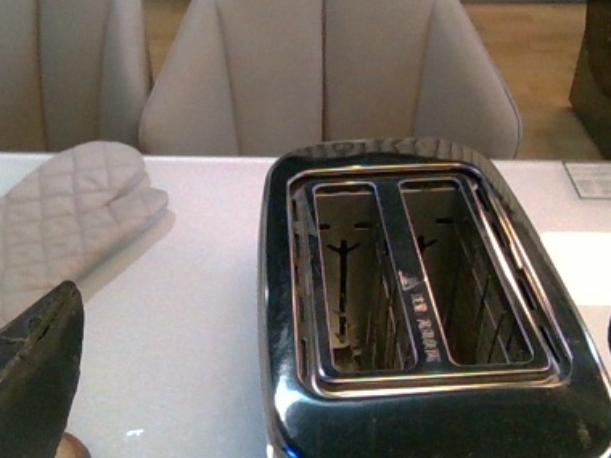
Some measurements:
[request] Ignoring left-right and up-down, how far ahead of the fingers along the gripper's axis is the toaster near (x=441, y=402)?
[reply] Close to 10.7 centimetres.
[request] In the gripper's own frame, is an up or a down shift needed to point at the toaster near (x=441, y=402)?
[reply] It's down in the gripper's frame.
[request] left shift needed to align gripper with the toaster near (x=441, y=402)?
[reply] No.
